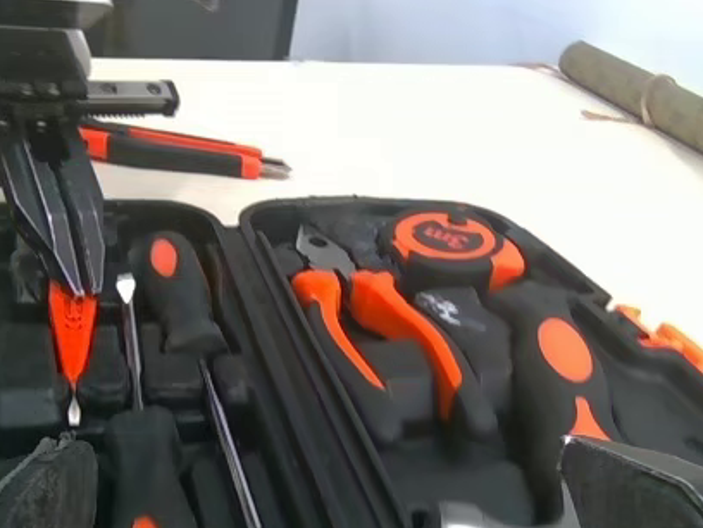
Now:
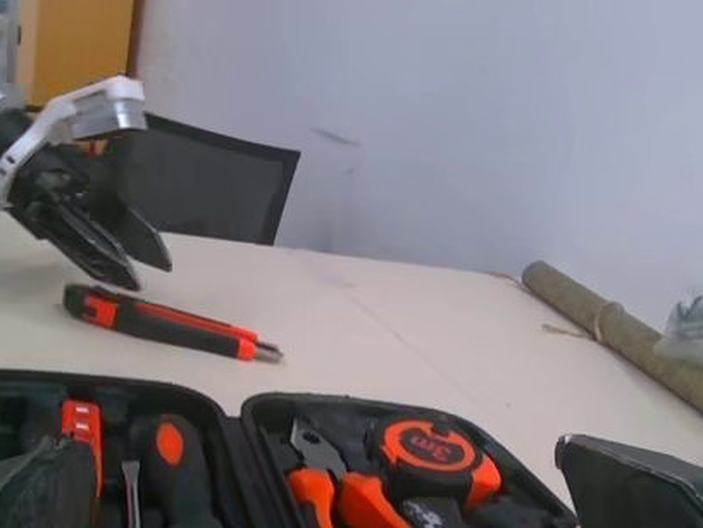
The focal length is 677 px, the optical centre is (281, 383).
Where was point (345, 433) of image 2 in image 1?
[355, 234]
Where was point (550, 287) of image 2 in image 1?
[590, 69]
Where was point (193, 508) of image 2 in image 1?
[190, 316]
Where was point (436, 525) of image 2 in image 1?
[452, 313]
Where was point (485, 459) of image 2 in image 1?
[506, 244]
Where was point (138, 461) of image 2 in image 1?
[133, 280]
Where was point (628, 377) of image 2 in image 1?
[677, 157]
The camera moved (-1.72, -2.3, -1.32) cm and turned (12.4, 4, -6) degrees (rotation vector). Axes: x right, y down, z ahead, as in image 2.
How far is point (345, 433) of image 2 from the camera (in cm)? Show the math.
In image 1: (355, 234)
Lens distortion: small
With the camera's turn undone = (355, 234) rotated by (-12.4, -4, 6) degrees = (313, 389)
Shift in y = 389 − 433 = -44 px
Pixels from centre = 389 − 383 = 6 px
Depth = (focal length × move down − pixels from centre × move ahead) ÷ shift = (677 × (-2.3) − 6 × (-1.32)) ÷ (-44) = (-1557.1 − (-7.92)) ÷ (-44) = -1549.18 ÷ (-44) = 35.2 cm
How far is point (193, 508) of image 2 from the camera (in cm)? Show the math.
In image 1: (190, 316)
Lens distortion: small
With the camera's turn undone = (190, 316) rotated by (-12.4, -4, 6) degrees = (141, 451)
Shift in y = 451 − 508 = -57 px
Pixels from centre = 451 − 383 = 68 px
Depth = (focal length × move down − pixels from centre × move ahead) ÷ shift = (677 × (-2.3) − 68 × (-1.32)) ÷ (-57) = (-1557.1 − (-89.76)) ÷ (-57) = -1467.34 ÷ (-57) = 25.7 cm
